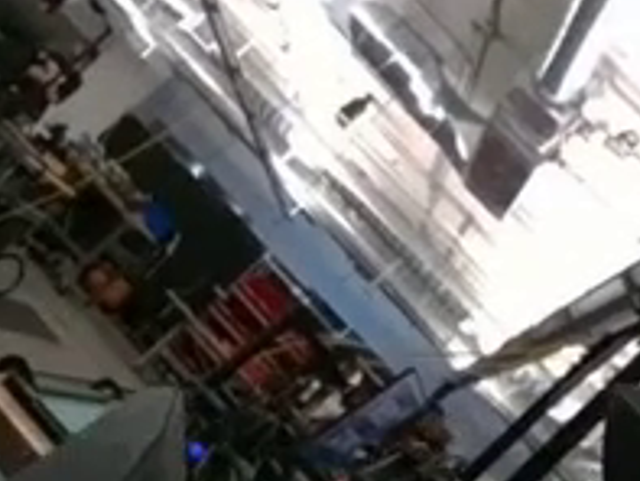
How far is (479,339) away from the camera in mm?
5274

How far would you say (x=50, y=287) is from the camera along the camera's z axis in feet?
18.18

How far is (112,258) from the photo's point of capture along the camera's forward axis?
18.076 ft

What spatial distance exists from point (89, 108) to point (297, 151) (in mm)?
1104

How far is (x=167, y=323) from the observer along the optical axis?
18.080ft

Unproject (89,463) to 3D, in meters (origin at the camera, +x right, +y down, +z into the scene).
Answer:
(-0.019, 0.018, 0.084)

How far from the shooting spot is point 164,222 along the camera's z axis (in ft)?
18.00

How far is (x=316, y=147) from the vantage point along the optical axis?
5.45 meters

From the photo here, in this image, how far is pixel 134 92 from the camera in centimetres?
551.2

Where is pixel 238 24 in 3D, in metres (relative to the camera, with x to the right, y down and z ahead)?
(-0.419, -1.105, 5.417)

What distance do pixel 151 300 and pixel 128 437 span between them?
5494mm

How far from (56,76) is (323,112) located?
1.38 metres

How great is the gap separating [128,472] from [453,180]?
5.27m

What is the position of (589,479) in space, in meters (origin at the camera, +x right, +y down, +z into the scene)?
(1.245, 1.106, 4.866)

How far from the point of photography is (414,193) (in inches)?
210.81

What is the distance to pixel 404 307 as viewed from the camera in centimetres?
540.3

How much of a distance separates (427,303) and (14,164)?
2.24m
